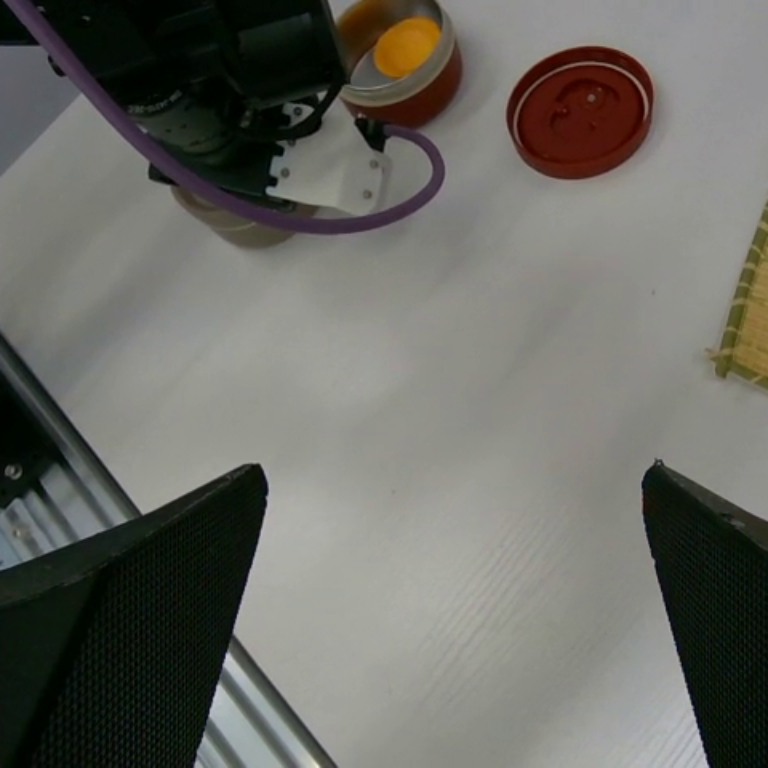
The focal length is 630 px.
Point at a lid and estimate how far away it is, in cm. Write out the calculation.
Location: (581, 108)
Endpoints: (513, 135), (652, 89)
Size in the image = √((652 - 513)² + (135 - 89)²) = 146 px
True size ≈ 11.5 cm
Distance = focal length · true size / size in the image = 630 · 11.5 / 146 = 49.6 cm
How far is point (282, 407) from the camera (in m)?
0.50
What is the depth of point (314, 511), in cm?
46.8
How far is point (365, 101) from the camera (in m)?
0.52
